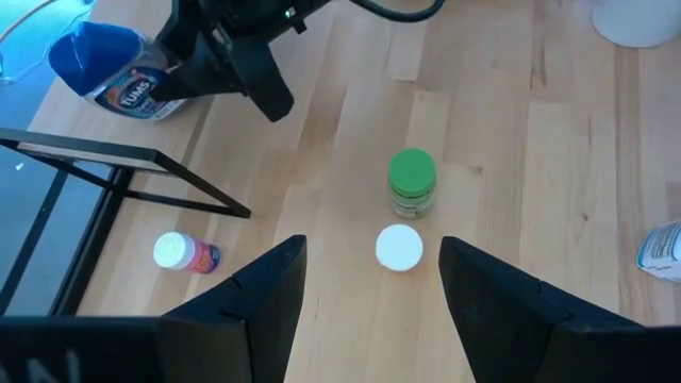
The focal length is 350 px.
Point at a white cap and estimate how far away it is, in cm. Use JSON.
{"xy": [398, 243], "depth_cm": 34.3}
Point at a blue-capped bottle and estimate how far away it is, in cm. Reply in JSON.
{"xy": [110, 63], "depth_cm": 30.5}
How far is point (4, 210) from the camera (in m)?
0.501
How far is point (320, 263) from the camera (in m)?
0.412
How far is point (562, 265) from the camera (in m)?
0.364
